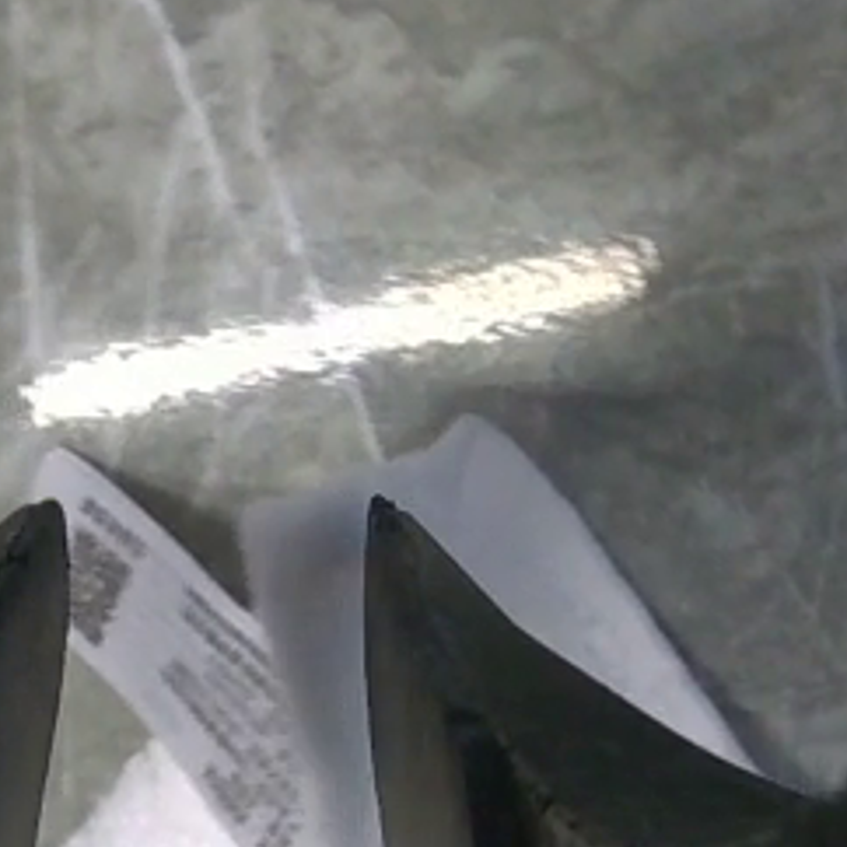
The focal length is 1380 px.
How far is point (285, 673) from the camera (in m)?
0.209
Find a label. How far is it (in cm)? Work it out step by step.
Location: (180, 684)
Edges: (35, 480), (307, 805)
Span in the image = √((307 − 35)² + (805 − 480)²) = 424 px
Actual span ≈ 6.9 cm
Distance from the camera = focal length × actual span ÷ span in the image = 1380 × 6.9 ÷ 424 = 22.5 cm
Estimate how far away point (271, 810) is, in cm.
21.0
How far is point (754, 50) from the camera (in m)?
0.177
